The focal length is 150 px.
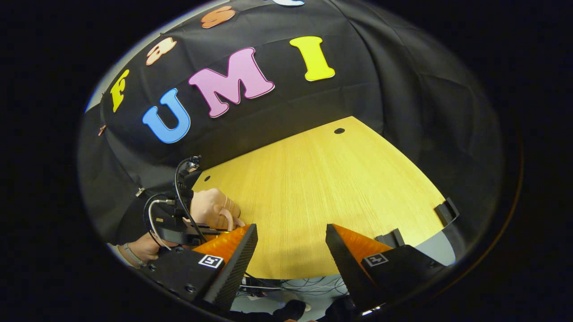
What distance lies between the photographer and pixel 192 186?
3.042 feet

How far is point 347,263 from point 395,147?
921 millimetres

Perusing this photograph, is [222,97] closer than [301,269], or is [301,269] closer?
[301,269]

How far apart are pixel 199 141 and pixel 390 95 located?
3.728 ft

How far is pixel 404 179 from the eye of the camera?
318mm

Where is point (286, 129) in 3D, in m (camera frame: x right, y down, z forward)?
(-0.005, -0.219, 0.745)

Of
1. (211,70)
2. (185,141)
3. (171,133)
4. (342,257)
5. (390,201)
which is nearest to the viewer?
(342,257)

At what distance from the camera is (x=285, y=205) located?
17.65 inches

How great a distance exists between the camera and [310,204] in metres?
0.413

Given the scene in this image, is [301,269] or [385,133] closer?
[301,269]

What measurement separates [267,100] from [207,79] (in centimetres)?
32.6

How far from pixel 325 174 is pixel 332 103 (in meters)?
0.444

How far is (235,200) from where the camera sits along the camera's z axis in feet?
1.862

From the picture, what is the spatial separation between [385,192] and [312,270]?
0.983 feet

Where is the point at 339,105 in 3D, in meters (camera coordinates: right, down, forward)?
(0.281, -0.360, 0.663)

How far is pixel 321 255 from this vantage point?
0.271m

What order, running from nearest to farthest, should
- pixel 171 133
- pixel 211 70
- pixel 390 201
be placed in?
pixel 390 201 < pixel 211 70 < pixel 171 133

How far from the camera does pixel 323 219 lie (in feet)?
1.156

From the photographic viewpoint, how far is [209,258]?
6.6 cm

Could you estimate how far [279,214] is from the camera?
428mm

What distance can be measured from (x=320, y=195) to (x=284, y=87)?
546 millimetres

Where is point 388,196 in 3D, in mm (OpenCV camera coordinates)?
(277, 98, 310)

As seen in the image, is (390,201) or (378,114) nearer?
(390,201)
